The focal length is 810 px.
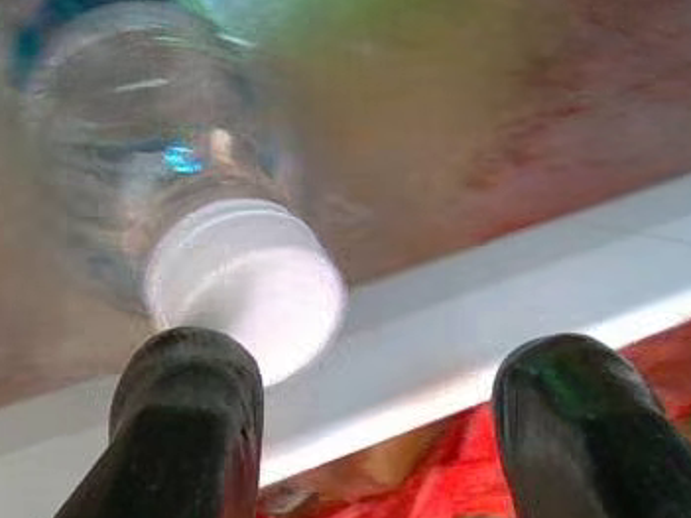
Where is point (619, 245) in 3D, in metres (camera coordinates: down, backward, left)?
(-0.003, -0.168, -0.057)

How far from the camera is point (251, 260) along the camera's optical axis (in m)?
0.11

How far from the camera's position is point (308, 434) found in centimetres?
13.0

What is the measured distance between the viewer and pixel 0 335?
0.16 m

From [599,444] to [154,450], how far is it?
41 mm

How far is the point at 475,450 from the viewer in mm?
272

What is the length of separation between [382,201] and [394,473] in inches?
5.07

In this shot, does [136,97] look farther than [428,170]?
No

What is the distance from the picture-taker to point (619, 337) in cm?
15.2

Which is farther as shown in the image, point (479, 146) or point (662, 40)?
point (662, 40)

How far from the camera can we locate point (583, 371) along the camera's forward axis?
0.09 meters

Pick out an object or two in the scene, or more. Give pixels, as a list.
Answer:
- clear water bottle [140,125]

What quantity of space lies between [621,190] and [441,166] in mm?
43

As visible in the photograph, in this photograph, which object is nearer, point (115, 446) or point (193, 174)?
point (115, 446)

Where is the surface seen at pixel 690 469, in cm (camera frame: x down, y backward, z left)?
(1.8, -6.8, -3.0)

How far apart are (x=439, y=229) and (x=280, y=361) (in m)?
0.07

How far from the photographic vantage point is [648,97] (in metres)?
0.23

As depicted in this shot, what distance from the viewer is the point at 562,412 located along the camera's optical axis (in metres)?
0.08
